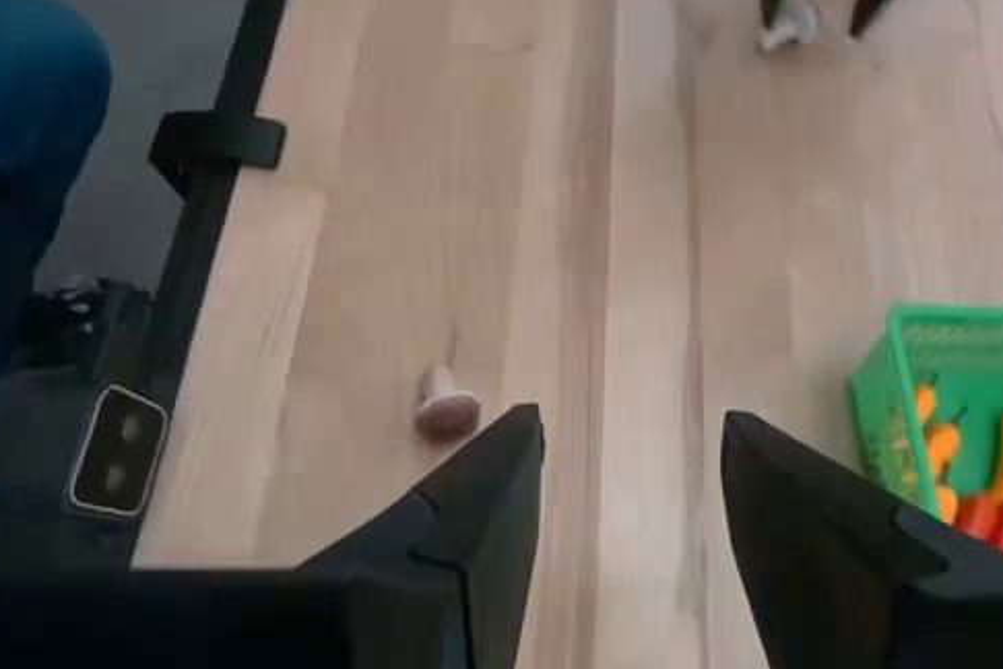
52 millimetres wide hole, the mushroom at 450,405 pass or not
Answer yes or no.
Yes
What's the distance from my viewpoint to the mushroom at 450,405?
272 millimetres
